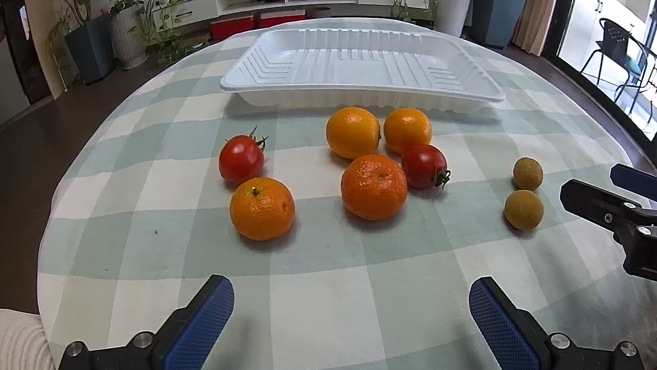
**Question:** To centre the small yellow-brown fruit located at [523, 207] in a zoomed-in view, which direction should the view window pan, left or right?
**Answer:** Right

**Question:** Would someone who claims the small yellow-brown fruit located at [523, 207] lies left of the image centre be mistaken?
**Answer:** Yes

